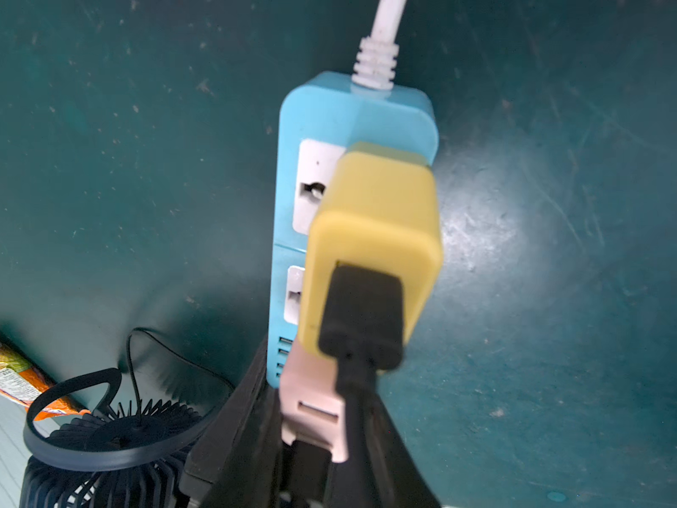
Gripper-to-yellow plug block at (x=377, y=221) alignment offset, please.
right 14 millimeters and up 65 millimeters
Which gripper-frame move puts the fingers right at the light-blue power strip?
right 5 millimeters, up 84 millimeters and forward 30 millimeters
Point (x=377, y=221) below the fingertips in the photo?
no
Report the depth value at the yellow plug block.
roughly 63 millimeters
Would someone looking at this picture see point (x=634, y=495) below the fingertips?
yes
